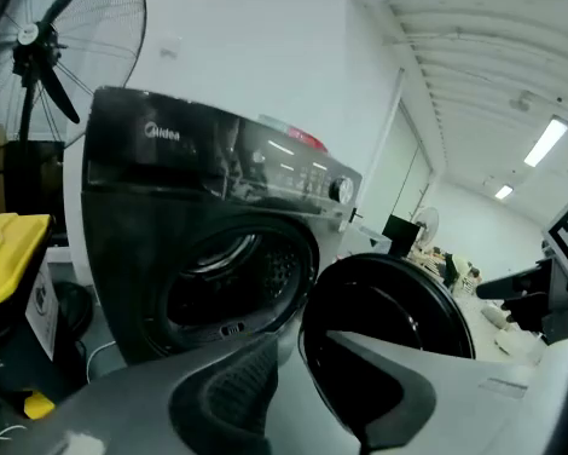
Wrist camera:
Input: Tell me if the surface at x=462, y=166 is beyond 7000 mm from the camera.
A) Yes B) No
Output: B)
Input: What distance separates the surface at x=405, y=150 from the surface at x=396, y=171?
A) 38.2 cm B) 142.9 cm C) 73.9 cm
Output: A)
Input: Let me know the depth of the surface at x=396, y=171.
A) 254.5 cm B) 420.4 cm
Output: A)
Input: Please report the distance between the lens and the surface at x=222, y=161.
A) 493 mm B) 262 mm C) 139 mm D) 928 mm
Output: B)
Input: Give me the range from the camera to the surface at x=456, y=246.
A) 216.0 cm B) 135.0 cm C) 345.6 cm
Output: C)
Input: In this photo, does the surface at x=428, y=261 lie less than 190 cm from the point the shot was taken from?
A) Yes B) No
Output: B)
